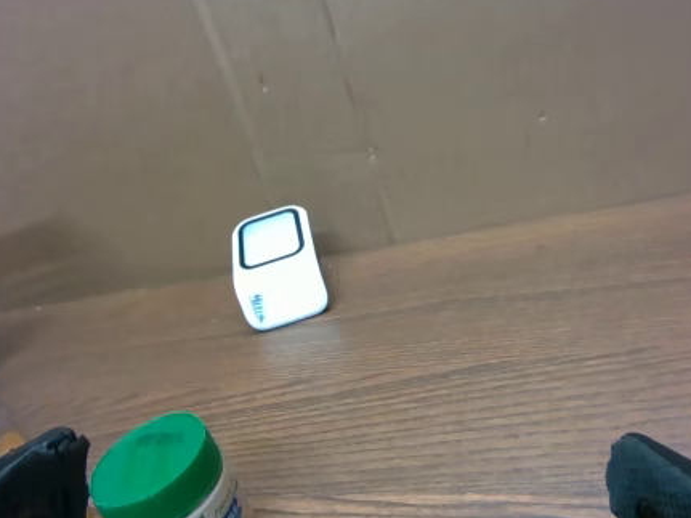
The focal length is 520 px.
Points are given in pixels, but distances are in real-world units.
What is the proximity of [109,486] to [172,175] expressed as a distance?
0.500 metres

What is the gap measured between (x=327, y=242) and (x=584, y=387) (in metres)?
0.403

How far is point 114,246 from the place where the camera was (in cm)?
78.7

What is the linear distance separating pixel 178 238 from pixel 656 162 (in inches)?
23.88

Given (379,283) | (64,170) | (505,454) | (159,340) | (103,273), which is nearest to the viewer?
(505,454)

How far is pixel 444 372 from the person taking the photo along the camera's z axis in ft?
1.317

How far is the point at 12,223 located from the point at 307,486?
0.721 meters

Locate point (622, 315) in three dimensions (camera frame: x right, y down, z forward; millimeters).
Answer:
(216, 44, 395)

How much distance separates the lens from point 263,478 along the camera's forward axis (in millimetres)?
358

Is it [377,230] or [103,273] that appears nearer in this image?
[377,230]

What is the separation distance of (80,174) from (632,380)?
28.38 inches

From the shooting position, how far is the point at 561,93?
528 millimetres

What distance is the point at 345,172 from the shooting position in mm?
633

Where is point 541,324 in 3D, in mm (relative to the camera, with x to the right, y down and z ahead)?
(159, 54, 416)

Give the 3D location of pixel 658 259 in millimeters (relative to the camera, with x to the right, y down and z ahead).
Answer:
(277, 0, 449)

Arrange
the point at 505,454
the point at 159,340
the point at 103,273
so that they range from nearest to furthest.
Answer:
the point at 505,454 < the point at 159,340 < the point at 103,273

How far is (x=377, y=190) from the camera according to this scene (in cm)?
63.2

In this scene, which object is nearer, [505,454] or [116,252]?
[505,454]

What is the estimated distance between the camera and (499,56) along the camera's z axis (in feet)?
1.733

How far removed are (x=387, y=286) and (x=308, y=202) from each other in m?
0.172

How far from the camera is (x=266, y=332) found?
0.547 meters

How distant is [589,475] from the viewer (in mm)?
283
